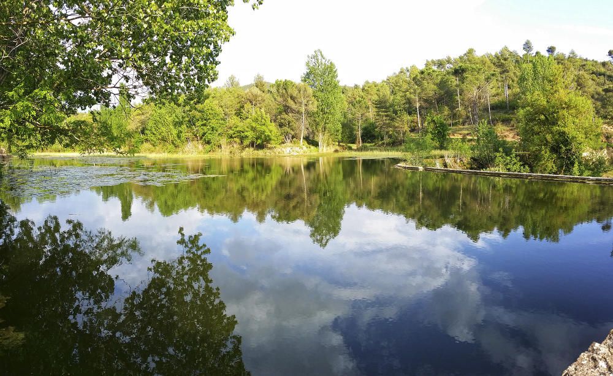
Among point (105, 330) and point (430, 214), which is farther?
point (430, 214)

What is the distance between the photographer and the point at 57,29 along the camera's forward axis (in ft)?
28.8

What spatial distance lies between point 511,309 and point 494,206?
37.7ft

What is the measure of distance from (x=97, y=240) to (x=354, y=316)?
9591mm

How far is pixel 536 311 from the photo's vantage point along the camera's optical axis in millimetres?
7148

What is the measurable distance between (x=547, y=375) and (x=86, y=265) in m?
10.6

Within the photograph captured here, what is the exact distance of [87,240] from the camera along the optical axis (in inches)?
468

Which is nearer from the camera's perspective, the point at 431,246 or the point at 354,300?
the point at 354,300

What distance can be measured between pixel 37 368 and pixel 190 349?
2225 millimetres

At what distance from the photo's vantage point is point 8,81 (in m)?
11.8

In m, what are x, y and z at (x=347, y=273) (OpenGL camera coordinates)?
(1.10, -2.29, -9.27)

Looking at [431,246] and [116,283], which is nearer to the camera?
[116,283]

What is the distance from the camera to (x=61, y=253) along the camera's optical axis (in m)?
10.4

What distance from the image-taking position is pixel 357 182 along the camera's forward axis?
28.9m

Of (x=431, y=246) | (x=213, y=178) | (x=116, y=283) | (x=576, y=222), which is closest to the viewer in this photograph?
(x=116, y=283)

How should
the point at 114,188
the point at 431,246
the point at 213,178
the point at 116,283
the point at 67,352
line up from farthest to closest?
1. the point at 213,178
2. the point at 114,188
3. the point at 431,246
4. the point at 116,283
5. the point at 67,352

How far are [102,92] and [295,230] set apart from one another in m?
8.52

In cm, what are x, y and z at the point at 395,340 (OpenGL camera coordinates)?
(158, -268, -609)

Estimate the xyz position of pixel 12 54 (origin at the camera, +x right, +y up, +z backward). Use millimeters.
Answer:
(-8064, 3649, -9461)

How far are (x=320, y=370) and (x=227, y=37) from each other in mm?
9826

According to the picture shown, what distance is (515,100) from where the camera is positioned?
75.1 m

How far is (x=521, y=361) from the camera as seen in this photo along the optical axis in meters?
5.54

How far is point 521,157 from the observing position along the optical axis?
30.8 m
